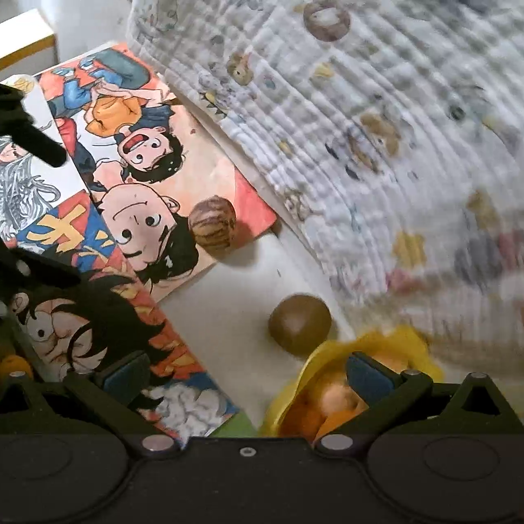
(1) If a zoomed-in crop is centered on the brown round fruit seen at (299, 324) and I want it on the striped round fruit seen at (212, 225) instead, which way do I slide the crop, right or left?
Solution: left
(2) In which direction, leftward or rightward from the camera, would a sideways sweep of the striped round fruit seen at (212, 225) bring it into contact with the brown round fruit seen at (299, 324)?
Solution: rightward
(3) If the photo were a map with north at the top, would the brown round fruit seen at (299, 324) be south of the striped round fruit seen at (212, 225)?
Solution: yes
